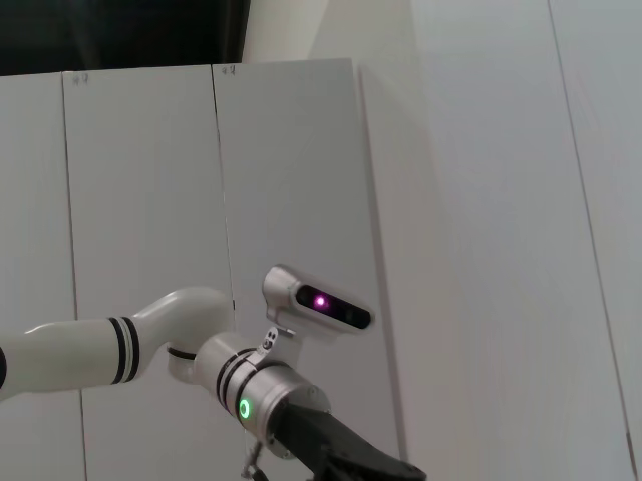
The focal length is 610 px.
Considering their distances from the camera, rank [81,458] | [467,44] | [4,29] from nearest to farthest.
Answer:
[467,44] < [81,458] < [4,29]

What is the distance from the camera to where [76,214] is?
4.080 ft

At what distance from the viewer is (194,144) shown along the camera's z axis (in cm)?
130.6

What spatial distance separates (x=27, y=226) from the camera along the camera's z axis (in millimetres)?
1226

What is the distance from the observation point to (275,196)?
130.4 cm

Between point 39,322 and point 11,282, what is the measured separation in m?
0.10

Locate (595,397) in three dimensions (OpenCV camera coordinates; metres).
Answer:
(0.292, 0.170, 0.670)

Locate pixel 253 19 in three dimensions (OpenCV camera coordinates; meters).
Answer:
(-0.311, -0.932, 2.551)

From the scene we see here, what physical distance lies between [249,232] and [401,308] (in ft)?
1.17

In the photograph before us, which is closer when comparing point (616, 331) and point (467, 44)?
point (616, 331)

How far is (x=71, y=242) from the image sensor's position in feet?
4.05

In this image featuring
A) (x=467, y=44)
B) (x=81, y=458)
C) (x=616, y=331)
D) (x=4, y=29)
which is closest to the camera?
(x=616, y=331)

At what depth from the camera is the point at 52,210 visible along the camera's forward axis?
1.24 meters

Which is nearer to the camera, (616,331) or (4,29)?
(616,331)

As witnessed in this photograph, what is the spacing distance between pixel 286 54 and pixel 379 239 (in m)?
0.98

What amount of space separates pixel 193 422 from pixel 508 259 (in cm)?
69.8

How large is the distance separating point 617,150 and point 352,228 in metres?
0.74

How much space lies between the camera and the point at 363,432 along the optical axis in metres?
1.21

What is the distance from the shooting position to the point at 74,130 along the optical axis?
4.198 ft

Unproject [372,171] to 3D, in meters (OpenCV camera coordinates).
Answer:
(0.096, -0.152, 1.300)

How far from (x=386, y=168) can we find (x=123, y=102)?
1.903 ft

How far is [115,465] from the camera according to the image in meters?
1.15
